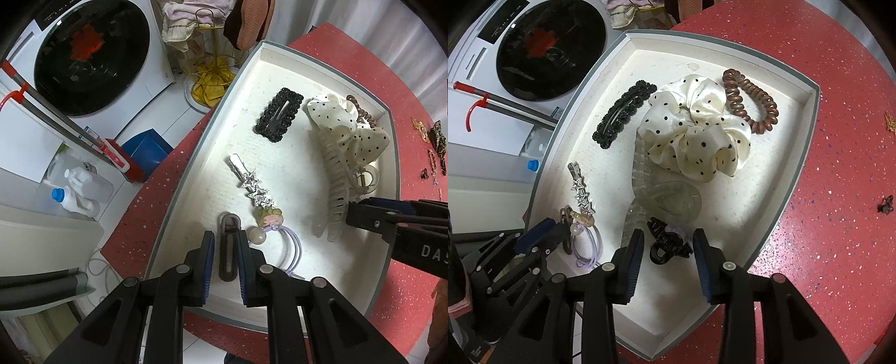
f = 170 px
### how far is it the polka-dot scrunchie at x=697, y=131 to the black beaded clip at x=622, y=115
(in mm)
97 mm.

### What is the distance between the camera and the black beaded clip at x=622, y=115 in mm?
151 mm.

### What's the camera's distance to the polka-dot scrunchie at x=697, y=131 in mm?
86 mm.

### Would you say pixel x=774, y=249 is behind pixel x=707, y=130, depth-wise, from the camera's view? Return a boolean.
True

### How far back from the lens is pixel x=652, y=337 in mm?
138 mm.

